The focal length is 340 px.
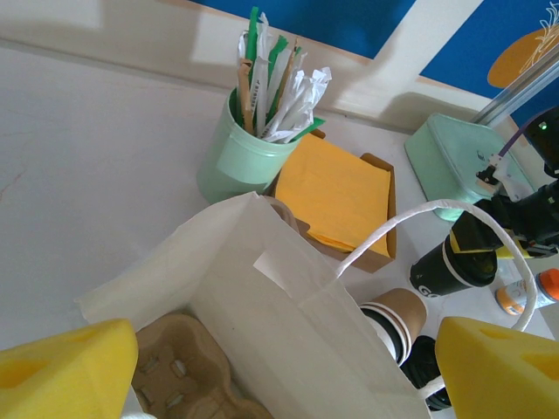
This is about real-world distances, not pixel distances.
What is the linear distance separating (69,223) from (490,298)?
712 millimetres

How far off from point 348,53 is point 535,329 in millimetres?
647

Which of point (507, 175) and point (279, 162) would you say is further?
point (507, 175)

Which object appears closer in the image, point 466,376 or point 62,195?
point 466,376

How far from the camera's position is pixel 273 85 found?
42.7 centimetres

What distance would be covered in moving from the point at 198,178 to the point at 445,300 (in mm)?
467

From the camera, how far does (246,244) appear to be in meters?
0.237

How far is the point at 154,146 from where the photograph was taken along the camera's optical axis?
51.8 cm

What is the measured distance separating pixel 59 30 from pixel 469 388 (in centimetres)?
67.9

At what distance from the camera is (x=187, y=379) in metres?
0.368

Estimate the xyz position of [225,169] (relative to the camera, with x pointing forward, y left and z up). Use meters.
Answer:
(0.445, 0.070, 0.051)

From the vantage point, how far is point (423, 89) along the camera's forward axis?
77.8 cm

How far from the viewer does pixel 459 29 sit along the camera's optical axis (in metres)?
0.656

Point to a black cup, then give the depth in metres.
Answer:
[454, 266], 0.497 metres

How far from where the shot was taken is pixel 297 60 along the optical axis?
0.396 meters

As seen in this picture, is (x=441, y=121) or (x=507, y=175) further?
(x=441, y=121)

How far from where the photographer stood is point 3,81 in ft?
1.549

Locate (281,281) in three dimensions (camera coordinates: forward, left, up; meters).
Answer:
(0.232, -0.001, -0.049)
